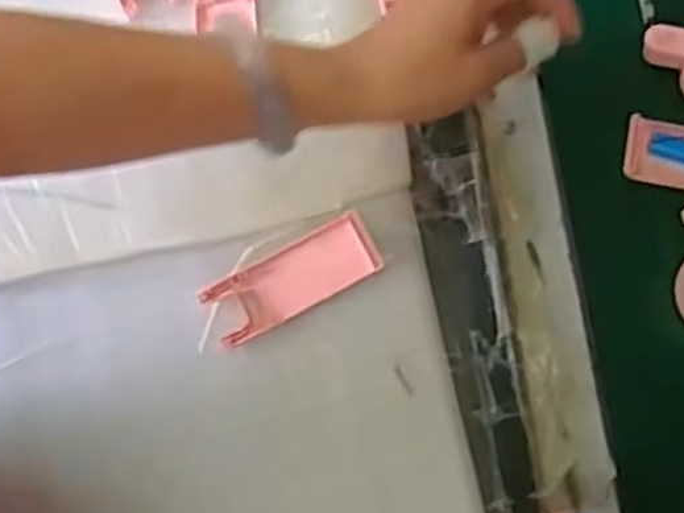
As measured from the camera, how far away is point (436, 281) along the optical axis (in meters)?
0.499

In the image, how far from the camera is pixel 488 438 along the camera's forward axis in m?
0.476

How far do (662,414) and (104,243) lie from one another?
0.525 meters

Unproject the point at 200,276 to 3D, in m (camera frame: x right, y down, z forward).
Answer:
(-0.084, 0.012, 0.511)

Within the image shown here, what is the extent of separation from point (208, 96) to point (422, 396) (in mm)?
209

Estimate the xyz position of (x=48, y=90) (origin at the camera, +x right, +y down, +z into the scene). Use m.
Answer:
(-0.125, -0.071, 0.374)

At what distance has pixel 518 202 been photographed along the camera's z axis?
507mm

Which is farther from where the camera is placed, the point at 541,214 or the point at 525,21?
the point at 541,214

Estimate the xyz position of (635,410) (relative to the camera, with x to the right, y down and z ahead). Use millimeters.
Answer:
(275, 145, 770)

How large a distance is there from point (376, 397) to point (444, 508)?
0.074 metres

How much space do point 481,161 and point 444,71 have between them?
0.127 m

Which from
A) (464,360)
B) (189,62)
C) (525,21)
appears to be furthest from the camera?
(464,360)

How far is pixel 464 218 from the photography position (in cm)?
50.8

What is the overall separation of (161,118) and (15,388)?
21.0 centimetres

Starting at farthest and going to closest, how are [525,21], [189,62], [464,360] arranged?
[464,360], [525,21], [189,62]

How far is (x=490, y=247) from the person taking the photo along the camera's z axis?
1.649 ft

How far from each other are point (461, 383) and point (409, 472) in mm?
60

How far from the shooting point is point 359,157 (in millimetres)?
506

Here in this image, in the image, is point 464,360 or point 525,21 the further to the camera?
point 464,360

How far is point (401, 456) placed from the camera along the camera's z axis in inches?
19.12

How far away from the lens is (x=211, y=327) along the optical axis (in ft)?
1.632

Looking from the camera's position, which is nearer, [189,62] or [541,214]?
[189,62]

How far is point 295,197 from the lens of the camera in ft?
1.676
